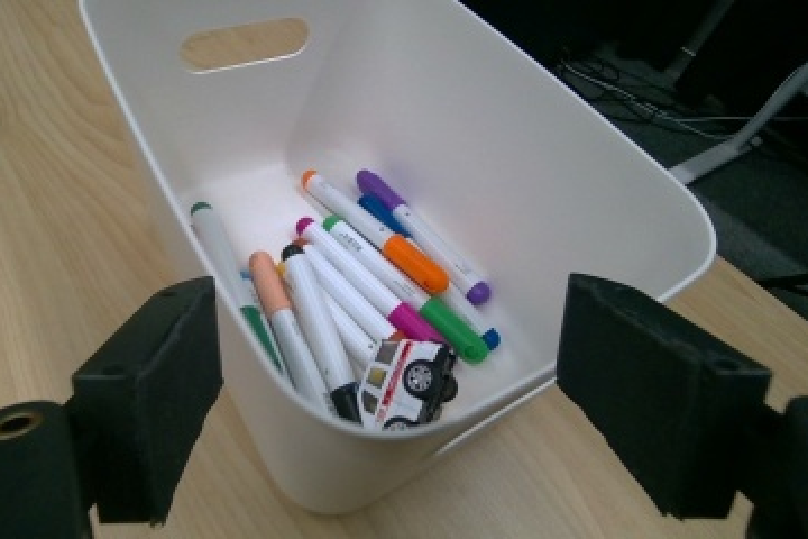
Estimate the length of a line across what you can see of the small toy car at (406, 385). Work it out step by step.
Actual size ≈ 5.5 cm
Edges: (360, 385), (456, 385)
Apparent size = 456 - 360 = 96 px
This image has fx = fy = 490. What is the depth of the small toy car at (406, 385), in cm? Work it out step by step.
Depth = focal length × actual size / apparent size = 490 × 5.5 / 96 = 28.1 cm
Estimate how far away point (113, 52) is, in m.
0.242
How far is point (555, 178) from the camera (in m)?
0.245
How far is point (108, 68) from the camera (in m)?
0.184
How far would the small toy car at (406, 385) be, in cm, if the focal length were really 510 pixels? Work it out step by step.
Depth = focal length × actual size / apparent size = 510 × 5.5 / 96 = 29.2 cm
